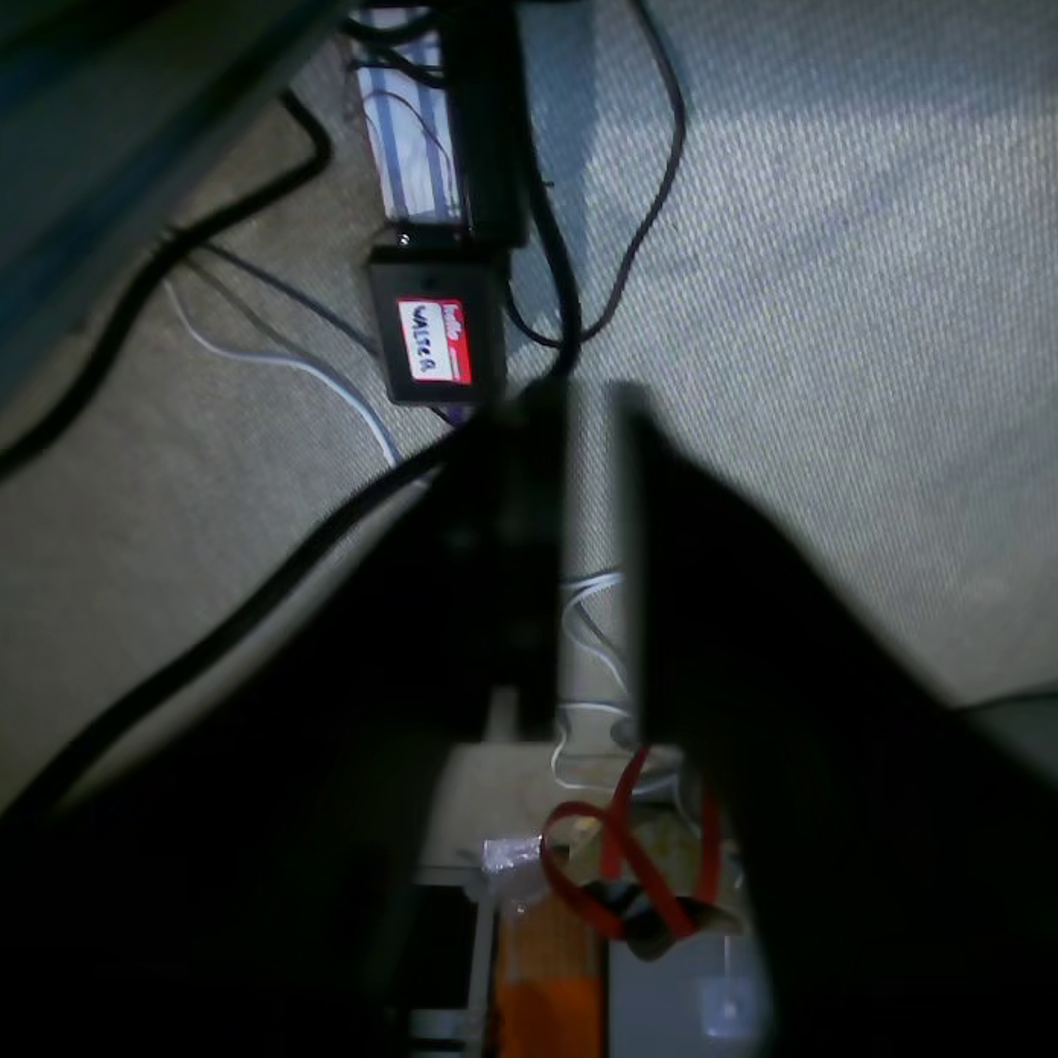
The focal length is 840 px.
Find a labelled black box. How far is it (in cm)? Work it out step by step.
Position in the image: (433, 343)
Endpoints: (433, 248), (440, 404)
Apparent size = √((440 − 433)² + (404 − 248)²) = 156 px
Actual size ≈ 13.4 cm
Distance from the camera = focal length × actual size ÷ apparent size = 840 × 13.4 ÷ 156 = 72.2 cm
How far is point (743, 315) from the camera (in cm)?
83.3
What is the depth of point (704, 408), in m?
0.909
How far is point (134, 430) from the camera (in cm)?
87.3
